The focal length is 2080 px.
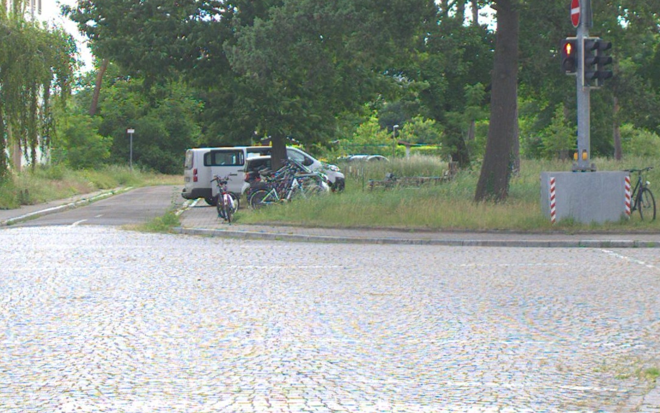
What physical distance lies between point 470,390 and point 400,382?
0.52 metres

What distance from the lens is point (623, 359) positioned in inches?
623

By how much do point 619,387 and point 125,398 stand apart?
3.46 metres

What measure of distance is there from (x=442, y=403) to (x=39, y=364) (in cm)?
357

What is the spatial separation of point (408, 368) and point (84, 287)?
31.6 ft

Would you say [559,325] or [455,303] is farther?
[455,303]

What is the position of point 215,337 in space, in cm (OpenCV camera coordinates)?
(-95, 108, 1720)

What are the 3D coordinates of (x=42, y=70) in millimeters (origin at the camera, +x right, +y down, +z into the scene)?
(-9271, -4350, 66850)

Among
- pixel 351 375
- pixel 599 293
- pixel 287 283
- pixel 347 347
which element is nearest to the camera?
pixel 351 375

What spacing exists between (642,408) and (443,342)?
4.03 meters

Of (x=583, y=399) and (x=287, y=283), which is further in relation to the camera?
(x=287, y=283)

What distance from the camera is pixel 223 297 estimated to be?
2172cm

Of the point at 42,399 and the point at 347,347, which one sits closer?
the point at 42,399

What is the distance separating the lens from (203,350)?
1607 centimetres

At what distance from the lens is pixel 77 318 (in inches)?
760

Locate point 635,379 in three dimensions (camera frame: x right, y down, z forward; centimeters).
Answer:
(214, 120, 1468)

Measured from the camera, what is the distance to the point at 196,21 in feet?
187

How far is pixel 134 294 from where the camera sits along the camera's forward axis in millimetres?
22536

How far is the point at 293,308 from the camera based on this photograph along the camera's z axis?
20.6 m

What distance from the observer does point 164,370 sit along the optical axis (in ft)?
48.0

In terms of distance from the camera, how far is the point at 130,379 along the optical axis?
14121mm

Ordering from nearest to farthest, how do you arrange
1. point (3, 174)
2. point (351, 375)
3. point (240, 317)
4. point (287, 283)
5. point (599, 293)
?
point (351, 375) → point (240, 317) → point (599, 293) → point (287, 283) → point (3, 174)

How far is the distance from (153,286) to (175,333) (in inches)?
255
